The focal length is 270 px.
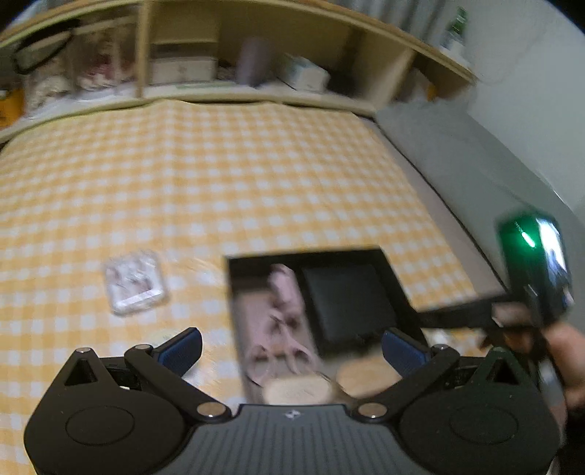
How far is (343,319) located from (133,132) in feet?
1.659

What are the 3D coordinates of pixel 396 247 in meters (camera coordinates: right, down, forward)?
(0.176, -0.033, 0.437)

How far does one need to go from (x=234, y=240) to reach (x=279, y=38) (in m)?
0.723

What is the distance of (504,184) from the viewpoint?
19.06 inches

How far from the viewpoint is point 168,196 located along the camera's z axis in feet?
1.215

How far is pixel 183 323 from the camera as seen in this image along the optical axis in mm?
285

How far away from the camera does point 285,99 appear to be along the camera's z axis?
61.3cm

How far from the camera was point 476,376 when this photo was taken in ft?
0.221

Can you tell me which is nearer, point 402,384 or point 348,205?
point 402,384

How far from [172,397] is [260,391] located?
0.697 feet

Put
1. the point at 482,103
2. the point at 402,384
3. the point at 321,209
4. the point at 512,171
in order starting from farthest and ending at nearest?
1. the point at 482,103
2. the point at 512,171
3. the point at 321,209
4. the point at 402,384

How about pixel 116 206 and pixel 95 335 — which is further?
pixel 116 206

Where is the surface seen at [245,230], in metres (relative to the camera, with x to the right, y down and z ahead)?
(-0.065, -0.052, 0.378)

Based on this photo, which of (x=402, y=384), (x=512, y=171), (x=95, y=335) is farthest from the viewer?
(x=512, y=171)

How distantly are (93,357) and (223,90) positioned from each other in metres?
0.670

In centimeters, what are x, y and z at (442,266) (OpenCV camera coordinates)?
(27.4, -0.1, 44.5)

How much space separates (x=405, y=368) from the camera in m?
0.108

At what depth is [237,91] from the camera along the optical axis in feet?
1.851

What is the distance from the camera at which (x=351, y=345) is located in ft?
0.963

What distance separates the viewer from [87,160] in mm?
356

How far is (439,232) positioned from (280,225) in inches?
13.17

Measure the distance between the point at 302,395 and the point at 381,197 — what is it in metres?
0.407

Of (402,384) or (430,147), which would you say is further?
(430,147)
